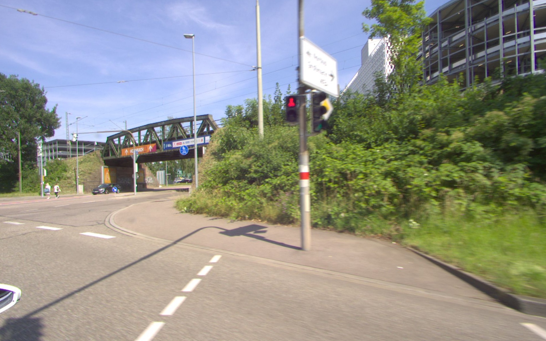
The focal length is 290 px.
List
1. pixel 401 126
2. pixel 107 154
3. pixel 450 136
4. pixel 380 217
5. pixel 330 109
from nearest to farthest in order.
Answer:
pixel 330 109, pixel 380 217, pixel 450 136, pixel 401 126, pixel 107 154

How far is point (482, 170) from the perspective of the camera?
24.9 feet

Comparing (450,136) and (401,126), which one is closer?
(450,136)

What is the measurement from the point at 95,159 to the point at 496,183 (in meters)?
52.5

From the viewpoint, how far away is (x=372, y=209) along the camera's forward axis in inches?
319

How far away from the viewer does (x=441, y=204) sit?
7.11m

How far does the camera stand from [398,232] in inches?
276

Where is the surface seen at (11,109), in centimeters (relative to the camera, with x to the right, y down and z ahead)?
(-3702, -829, 4121)

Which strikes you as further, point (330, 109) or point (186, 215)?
point (186, 215)

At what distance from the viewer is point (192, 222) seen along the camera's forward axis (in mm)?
9901

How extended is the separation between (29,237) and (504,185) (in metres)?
11.9

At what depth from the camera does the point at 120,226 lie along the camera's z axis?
9469 millimetres

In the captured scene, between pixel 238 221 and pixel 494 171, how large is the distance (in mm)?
7516

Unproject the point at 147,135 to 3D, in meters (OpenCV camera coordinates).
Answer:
(-17.48, -4.62, 40.41)

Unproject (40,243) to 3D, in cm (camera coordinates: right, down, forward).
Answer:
(-569, 173, 704)

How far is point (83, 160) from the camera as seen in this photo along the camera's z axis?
46.3 meters

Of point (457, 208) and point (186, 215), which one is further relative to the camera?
point (186, 215)

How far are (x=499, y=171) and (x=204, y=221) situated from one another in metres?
8.86

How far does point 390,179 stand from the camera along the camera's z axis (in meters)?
8.09

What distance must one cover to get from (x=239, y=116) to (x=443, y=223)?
585 inches

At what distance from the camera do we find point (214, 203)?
1134 cm

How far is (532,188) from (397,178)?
2.94 meters

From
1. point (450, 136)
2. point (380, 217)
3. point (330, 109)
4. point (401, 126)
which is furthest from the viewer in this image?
point (401, 126)
